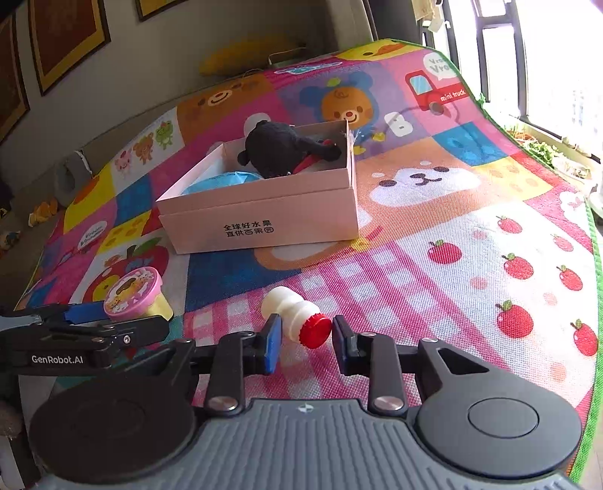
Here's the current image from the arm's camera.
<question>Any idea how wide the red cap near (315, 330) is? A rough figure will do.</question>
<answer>0.02 meters</answer>
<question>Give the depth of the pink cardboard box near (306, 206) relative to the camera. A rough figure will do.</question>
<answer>0.24 meters</answer>
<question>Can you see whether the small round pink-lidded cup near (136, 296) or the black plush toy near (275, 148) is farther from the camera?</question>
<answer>the black plush toy</answer>
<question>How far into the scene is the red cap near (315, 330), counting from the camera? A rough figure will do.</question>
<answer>0.13 meters</answer>
